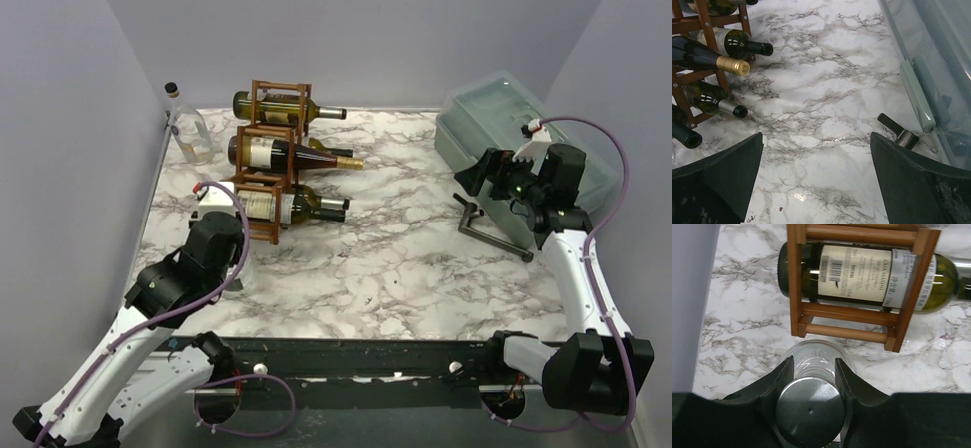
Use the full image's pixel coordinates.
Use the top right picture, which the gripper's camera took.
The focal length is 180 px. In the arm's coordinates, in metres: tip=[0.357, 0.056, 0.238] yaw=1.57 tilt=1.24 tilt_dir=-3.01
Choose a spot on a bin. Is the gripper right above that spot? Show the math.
Bin: at (933, 56)
Spot straight below the gripper: (866, 160)
Error right in the image ~ 0.106 m
Error up in the image ~ 0.079 m
Image right, in the arm's axes = (cos(yaw), sin(yaw)) = (cos(1.57), sin(1.57)) = (0.001, 1.000)
Image up, in the arm's axes = (-sin(yaw), cos(yaw)) = (-1.000, 0.001)
Move = error right * image right + error up * image up = 0.106 * (0.001, 1.000) + 0.079 * (-1.000, 0.001) = (-0.079, 0.106) m
Target = tip + move = (0.357, 0.056) + (-0.079, 0.106) = (0.278, 0.162) m
Distance to move = sqrt((-0.079)**2 + 0.106**2) = 0.132 m
Lined up (within 0.02 m)? 0.132 >= 0.02, so no
